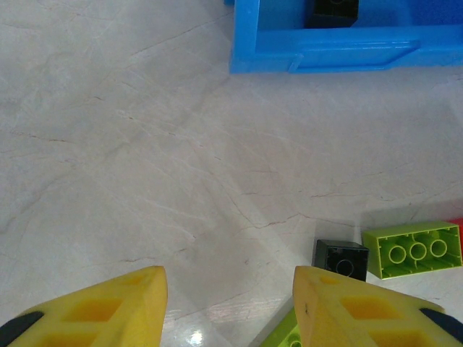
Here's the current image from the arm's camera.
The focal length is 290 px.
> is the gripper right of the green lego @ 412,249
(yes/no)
no
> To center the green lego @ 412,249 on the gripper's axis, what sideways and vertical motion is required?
Move 14.0 centimetres right and 7.3 centimetres down.
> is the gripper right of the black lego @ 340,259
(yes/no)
no
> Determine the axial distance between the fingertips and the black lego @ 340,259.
The black lego @ 340,259: 8.6 centimetres.
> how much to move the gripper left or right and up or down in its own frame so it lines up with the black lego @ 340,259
The gripper should go 8.0 centimetres right and 7.0 centimetres down.
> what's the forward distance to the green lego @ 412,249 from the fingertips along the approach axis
Approx. 9.8 centimetres.
